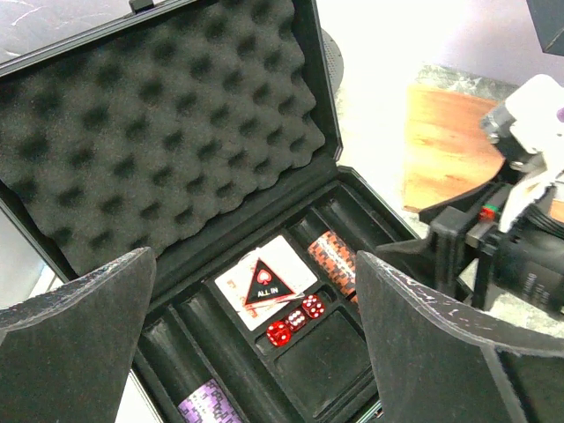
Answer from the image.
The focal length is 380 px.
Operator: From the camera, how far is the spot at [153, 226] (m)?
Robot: ~0.364 meters
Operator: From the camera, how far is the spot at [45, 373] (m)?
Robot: ~0.076 meters
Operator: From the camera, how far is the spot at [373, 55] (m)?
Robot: ~0.627 meters
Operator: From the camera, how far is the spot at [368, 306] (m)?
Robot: ~0.128 meters
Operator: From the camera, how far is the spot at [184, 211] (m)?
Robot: ~0.380 meters
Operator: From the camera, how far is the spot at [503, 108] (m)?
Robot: ~0.205 meters
